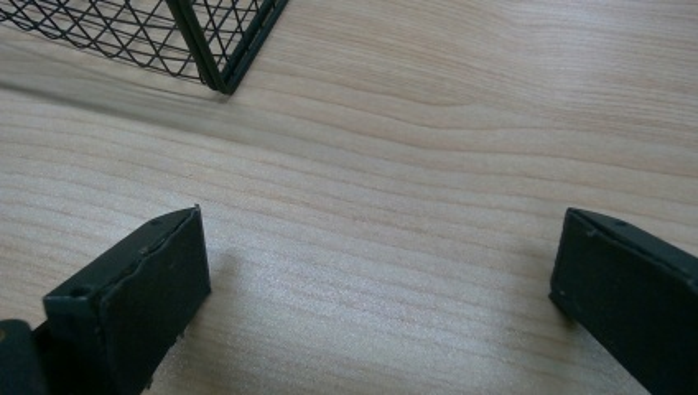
Guess how far the spot at <300, 23> is from the lens. Give it in mm. Number only.
142
Now find how far the spot at <496, 372> is from the spot at <381, 60>. Give it in mm. Number only.
108
What's the distance from my viewpoint to the spot at <279, 351>, in mm? Number only.
89
What is the depth value of the spot at <188, 66>, in mm? Number only.
130
Camera-to-spot at <255, 311> range, in mm? Number only.
93
whats closer to the camera the spot at <175, 137> or the spot at <496, 372>
spot at <496, 372>
Tell me how far into the scene the spot at <381, 60> sits, measured from the camera. Give it in mm. Number only.
133
